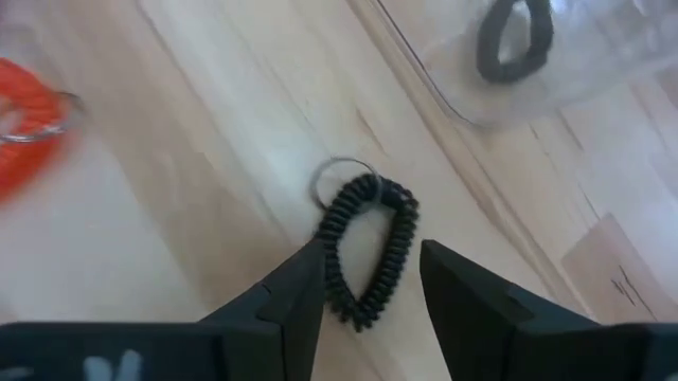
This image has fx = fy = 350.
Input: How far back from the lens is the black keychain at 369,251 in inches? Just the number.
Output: 5
